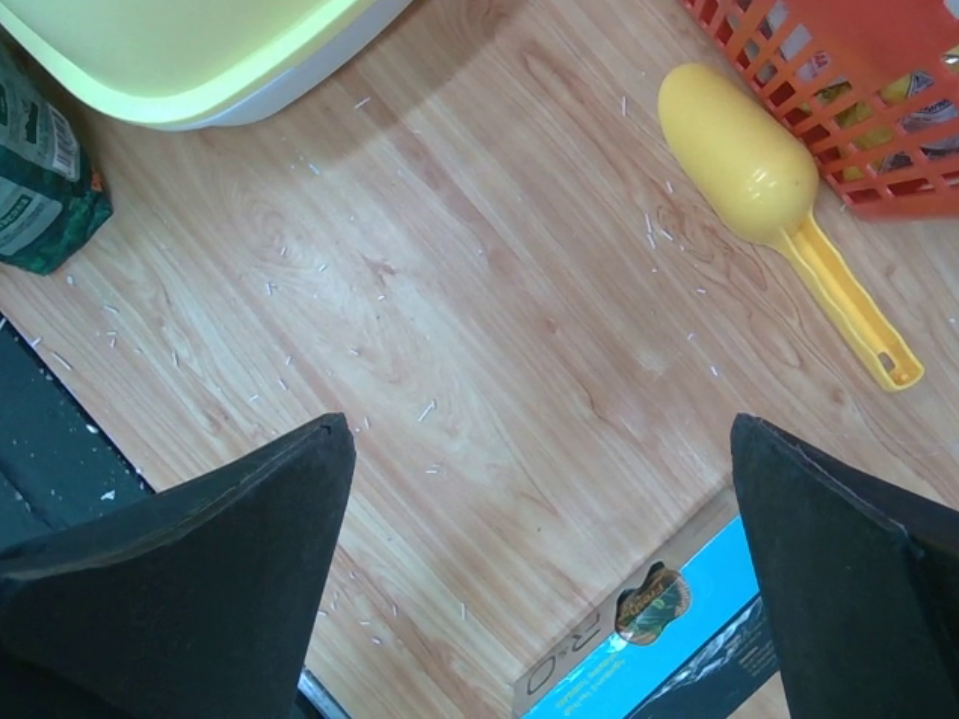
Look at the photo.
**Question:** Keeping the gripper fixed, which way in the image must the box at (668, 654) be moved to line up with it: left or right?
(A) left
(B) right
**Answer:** (A)

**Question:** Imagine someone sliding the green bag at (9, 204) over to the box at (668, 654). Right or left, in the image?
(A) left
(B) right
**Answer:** (B)

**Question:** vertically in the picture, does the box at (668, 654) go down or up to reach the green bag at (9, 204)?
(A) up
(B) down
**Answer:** (A)

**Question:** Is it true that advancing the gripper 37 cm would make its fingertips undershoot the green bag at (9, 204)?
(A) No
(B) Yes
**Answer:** (A)

